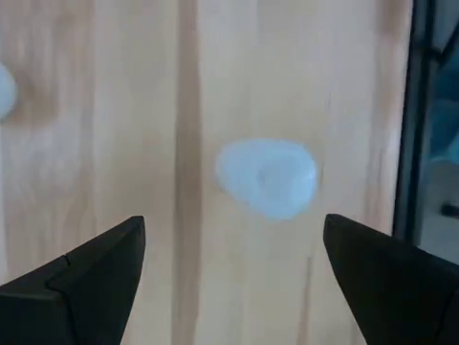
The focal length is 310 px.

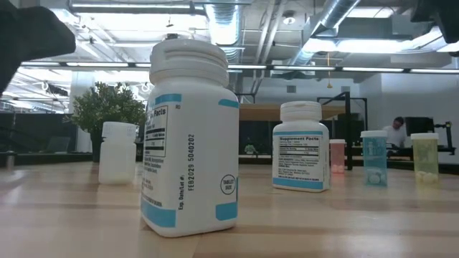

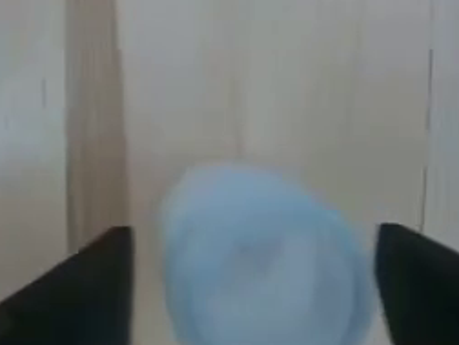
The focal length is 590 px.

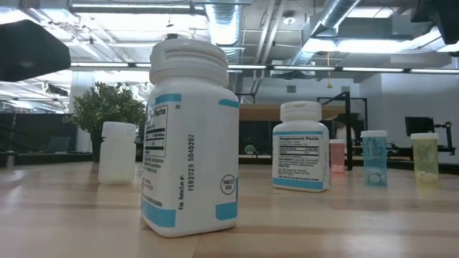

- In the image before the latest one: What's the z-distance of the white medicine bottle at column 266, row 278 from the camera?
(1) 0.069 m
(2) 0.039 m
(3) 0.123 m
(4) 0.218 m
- 3
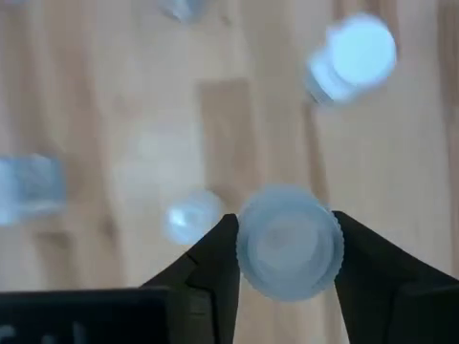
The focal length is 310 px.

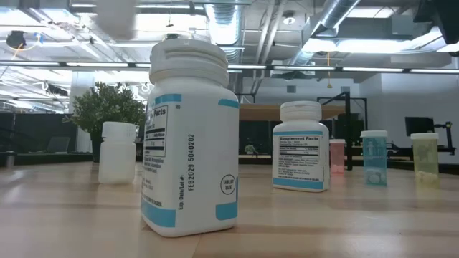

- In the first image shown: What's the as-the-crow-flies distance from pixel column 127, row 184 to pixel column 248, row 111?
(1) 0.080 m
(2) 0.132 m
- 1
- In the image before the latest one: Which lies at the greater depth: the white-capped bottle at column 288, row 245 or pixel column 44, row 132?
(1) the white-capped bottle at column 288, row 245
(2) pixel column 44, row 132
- 2
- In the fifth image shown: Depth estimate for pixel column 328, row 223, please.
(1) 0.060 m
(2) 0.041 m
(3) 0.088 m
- 3
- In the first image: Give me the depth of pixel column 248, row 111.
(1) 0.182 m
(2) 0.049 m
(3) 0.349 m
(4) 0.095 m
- 1
